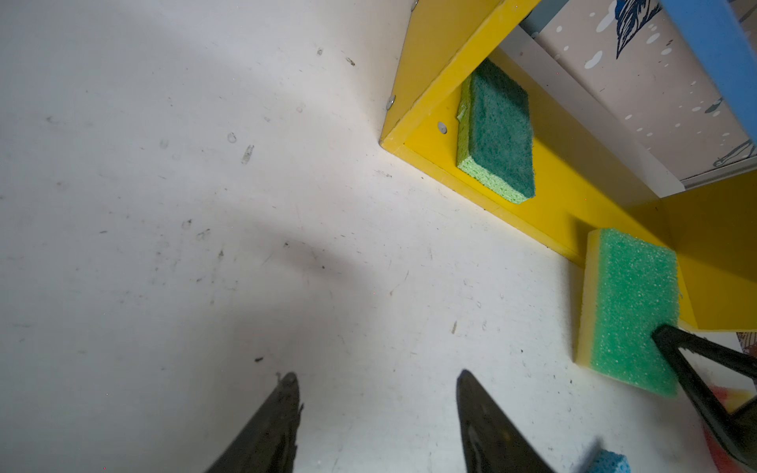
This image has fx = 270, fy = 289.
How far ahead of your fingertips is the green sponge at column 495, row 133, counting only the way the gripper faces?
roughly 16 cm
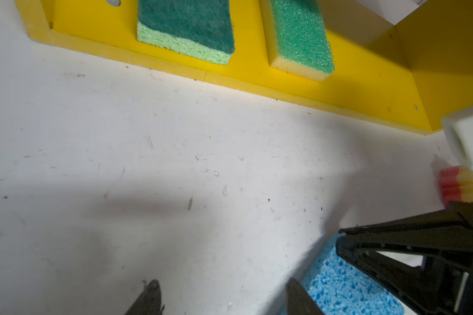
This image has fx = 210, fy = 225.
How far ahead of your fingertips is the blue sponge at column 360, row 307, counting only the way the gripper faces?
roughly 4 cm
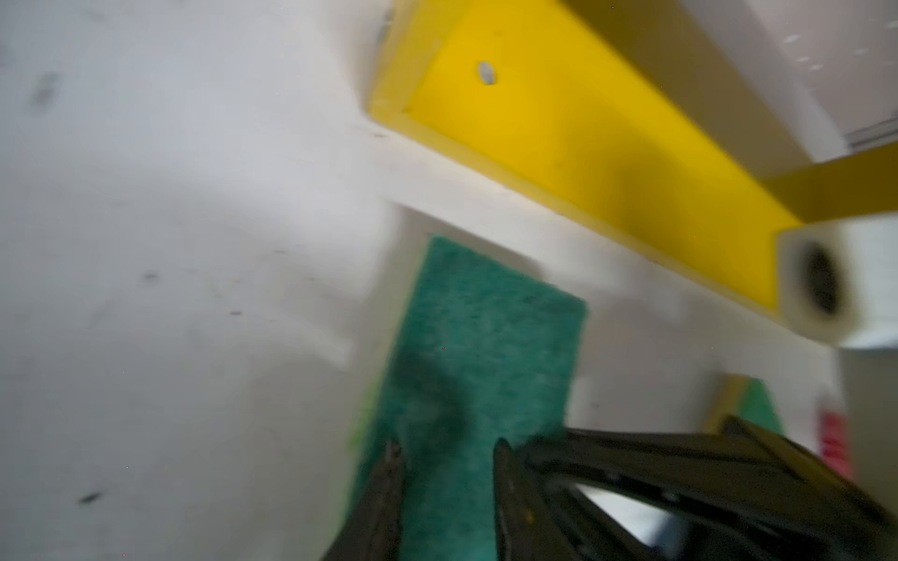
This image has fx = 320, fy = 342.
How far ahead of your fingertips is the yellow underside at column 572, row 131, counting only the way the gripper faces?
roughly 11 cm
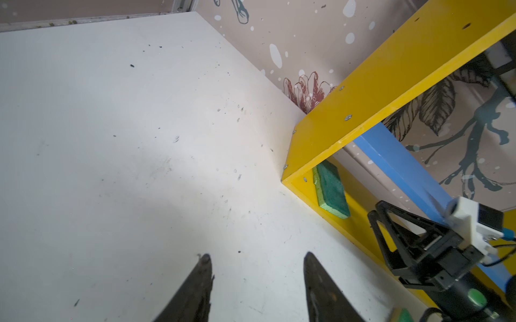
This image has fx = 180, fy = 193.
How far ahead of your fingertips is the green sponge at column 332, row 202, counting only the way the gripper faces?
roughly 19 cm
